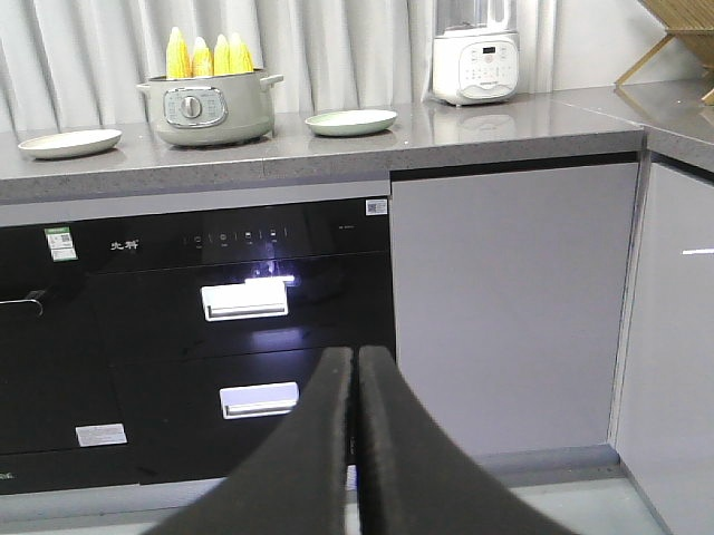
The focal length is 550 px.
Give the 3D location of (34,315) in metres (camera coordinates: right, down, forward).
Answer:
(-0.615, 0.123, 1.084)

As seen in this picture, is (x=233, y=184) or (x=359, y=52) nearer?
(x=233, y=184)

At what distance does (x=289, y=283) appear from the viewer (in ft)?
3.599

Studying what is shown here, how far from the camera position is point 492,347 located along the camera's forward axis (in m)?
1.167

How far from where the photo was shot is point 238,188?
1.015 metres

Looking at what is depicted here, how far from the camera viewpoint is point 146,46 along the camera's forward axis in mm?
1503

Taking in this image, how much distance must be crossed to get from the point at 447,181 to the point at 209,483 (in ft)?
2.849

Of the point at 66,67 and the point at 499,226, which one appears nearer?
the point at 499,226

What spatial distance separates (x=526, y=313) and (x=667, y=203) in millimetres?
331

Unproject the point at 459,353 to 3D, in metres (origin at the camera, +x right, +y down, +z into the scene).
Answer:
(0.217, 0.213, 1.171)

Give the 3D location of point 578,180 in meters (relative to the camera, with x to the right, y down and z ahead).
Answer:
(0.408, -0.132, 1.027)

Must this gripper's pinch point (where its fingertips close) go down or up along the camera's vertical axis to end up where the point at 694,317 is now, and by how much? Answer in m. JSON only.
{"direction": "down", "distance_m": 0.075}

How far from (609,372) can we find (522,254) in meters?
0.353

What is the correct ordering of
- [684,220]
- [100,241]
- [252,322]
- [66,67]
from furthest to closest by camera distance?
[66,67] → [252,322] → [100,241] → [684,220]

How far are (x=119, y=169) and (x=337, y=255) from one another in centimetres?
41.7

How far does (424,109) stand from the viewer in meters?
1.437

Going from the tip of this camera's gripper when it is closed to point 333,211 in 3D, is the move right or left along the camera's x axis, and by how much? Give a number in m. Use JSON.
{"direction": "left", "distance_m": 0.041}

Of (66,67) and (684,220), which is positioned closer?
(684,220)

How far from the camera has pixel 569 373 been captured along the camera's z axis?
1199 mm

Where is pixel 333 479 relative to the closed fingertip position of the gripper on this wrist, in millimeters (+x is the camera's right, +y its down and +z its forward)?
(-3, -1, -49)

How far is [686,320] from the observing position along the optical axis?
930 mm

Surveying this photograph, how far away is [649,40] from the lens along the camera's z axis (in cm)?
154.6

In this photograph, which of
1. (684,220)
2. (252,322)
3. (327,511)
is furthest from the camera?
(252,322)

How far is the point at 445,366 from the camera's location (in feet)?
3.880

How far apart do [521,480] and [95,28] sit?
156.7 cm

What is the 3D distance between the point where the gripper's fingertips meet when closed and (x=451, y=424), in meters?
1.197

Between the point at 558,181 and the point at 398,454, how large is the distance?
3.377 ft
